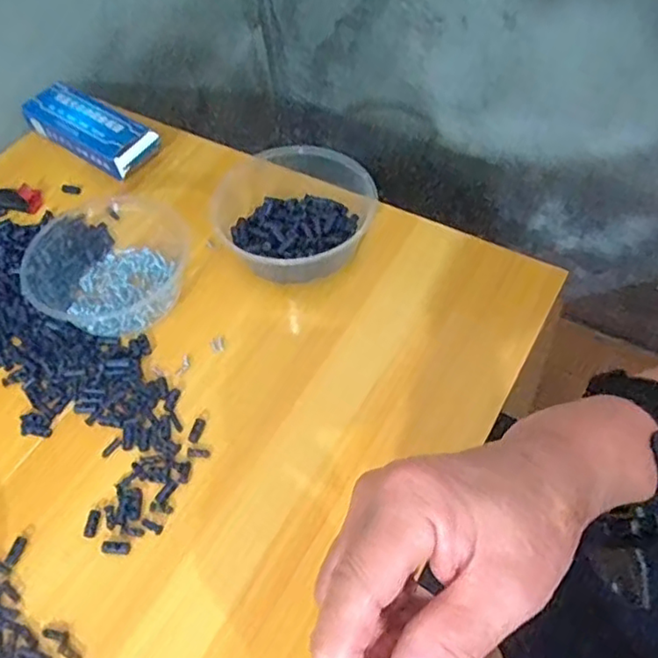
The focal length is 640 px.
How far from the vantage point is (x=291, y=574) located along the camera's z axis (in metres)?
0.433

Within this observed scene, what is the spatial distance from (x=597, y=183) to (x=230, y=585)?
743 mm

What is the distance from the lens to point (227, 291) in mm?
562

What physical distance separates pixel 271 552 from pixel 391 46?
724 millimetres

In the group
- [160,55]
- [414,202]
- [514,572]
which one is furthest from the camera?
[414,202]

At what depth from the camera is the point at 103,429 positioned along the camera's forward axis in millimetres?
494

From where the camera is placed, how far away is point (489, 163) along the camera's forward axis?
37.40 inches

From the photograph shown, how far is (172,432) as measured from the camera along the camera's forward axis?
491 millimetres

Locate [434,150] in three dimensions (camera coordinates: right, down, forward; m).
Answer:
(0.162, -0.274, 0.983)

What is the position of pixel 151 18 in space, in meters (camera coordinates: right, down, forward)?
(-0.229, -0.400, 0.827)

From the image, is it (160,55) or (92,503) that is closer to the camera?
(92,503)

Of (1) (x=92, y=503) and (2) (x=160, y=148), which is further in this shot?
(2) (x=160, y=148)

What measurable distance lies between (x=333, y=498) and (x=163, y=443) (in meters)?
0.136

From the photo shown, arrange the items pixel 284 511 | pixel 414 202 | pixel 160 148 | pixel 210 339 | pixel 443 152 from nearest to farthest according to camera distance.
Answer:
1. pixel 284 511
2. pixel 210 339
3. pixel 160 148
4. pixel 443 152
5. pixel 414 202

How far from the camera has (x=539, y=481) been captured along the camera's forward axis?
0.251m

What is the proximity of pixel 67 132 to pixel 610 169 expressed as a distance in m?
0.680

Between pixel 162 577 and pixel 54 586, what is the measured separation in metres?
0.072

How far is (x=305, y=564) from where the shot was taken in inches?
17.12

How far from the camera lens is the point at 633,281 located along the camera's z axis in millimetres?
1018

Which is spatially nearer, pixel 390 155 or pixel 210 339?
pixel 210 339

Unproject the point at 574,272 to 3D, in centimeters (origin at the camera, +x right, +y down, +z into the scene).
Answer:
(40.3, -9.3, 105.3)

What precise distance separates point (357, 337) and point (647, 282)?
67.6 cm

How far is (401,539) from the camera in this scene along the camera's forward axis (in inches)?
9.04
